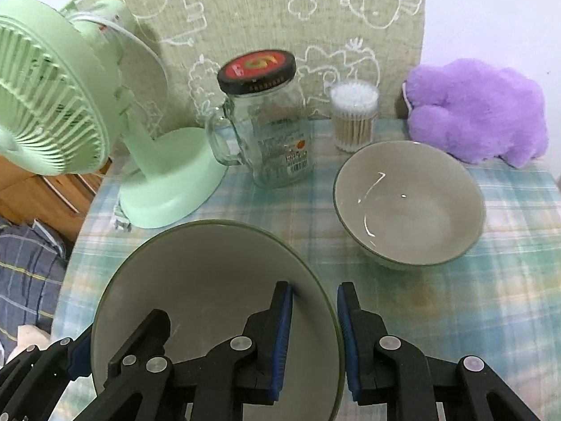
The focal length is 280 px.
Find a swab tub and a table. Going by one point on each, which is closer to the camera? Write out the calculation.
Swab tub: at (355, 116), depth ≈ 28.6 cm
Table: at (493, 317), depth ≈ 20.9 cm
Depths: 20.9 < 28.6
Closer: table
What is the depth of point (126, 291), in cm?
11.8
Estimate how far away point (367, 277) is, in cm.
24.7
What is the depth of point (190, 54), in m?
0.289
